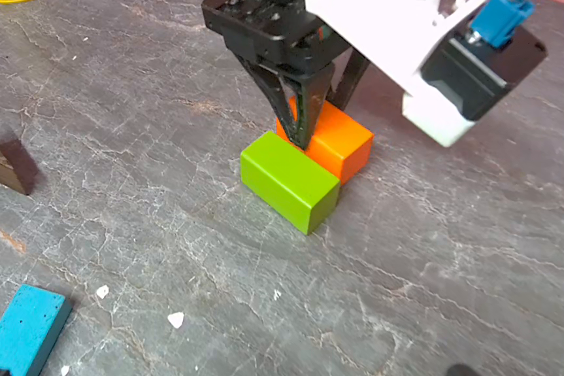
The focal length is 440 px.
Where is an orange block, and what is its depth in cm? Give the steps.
Position in the image: (338, 149)
Endpoints: (321, 166), (354, 120)
Apparent size = sqrt((354 - 321)**2 + (166 - 120)**2) = 57 px
Real size ~ 3.6 cm
Depth = focal length * real size / apparent size = 440 * 3.6 / 57 = 27.8 cm
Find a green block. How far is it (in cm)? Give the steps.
Position in the image: (282, 174)
Endpoints: (268, 204), (308, 156)
Apparent size = sqrt((308 - 268)**2 + (204 - 156)**2) = 62 px
Real size ~ 3.8 cm
Depth = focal length * real size / apparent size = 440 * 3.8 / 62 = 27.0 cm
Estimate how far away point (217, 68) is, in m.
0.400
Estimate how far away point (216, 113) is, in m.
0.362
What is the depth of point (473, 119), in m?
0.182
